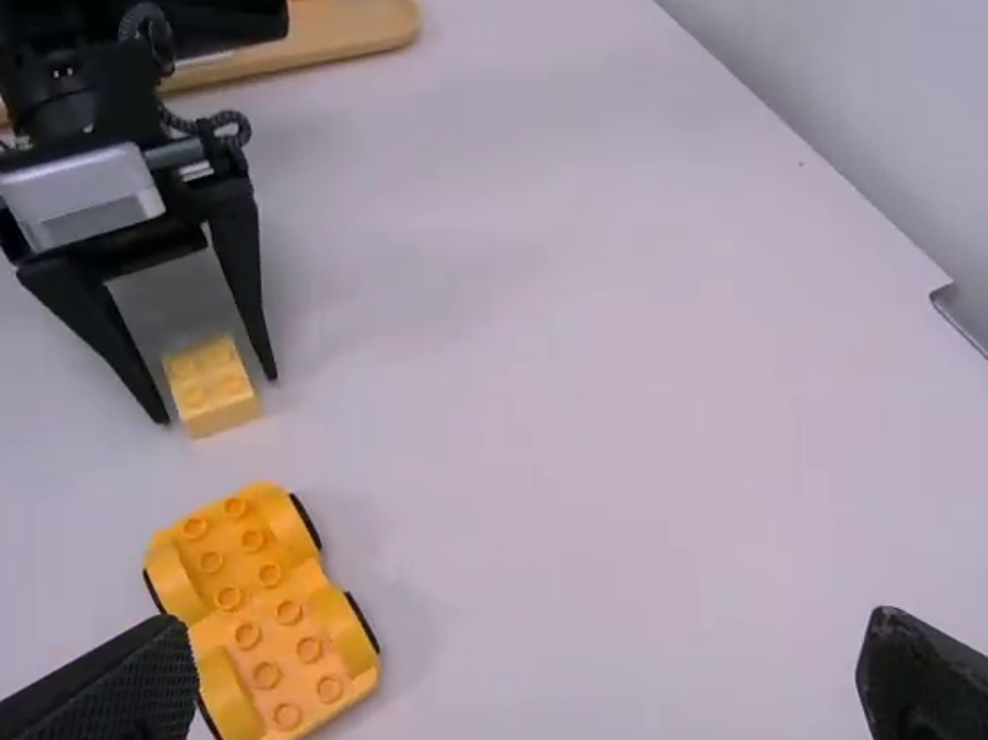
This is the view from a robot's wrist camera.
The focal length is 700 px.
Planning a pinch grasp on the studded yellow block at x=212, y=389: how wide is it? [millimeters] Number only.
30

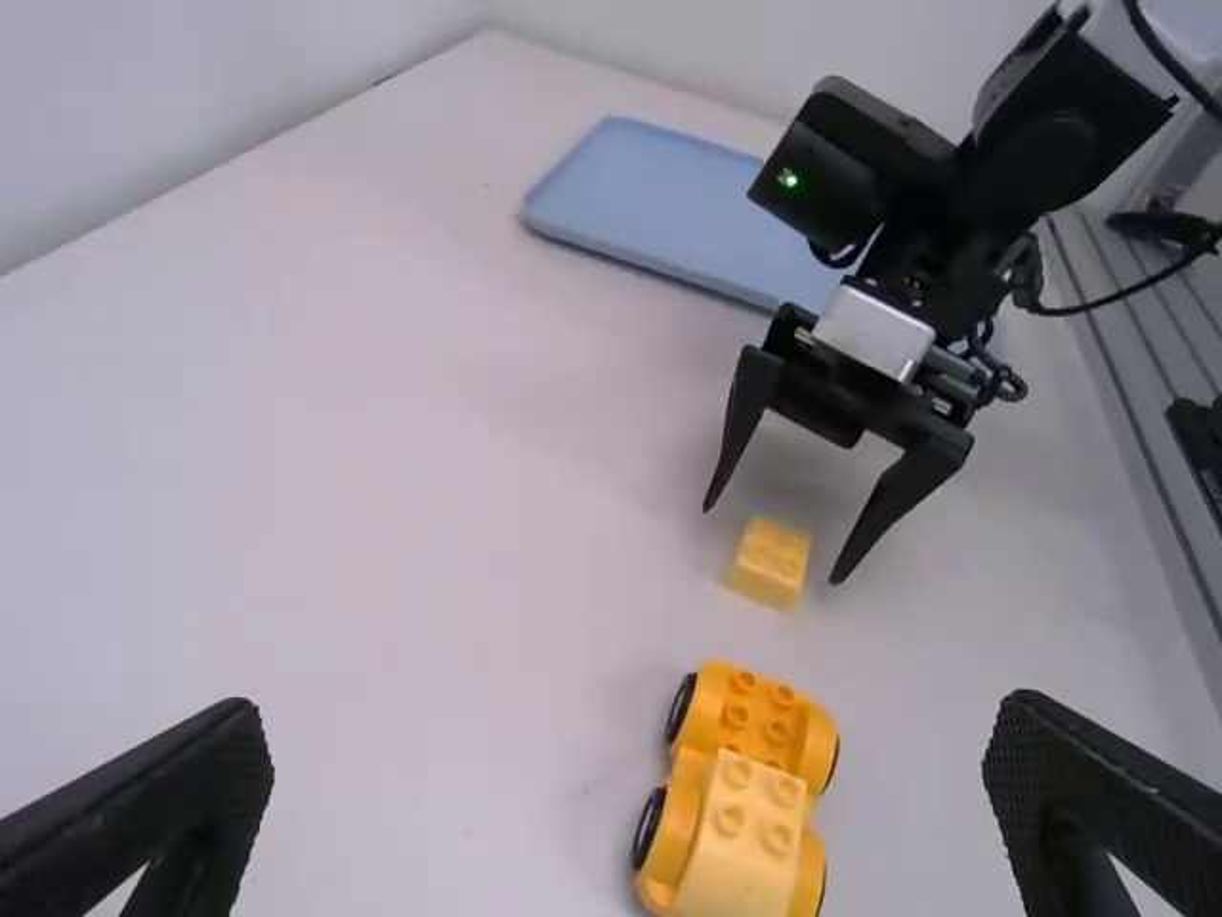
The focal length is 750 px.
Planning a pinch grasp on the chunky yellow block at x=766, y=572: how wide is it? [millimeters] Number only.
31

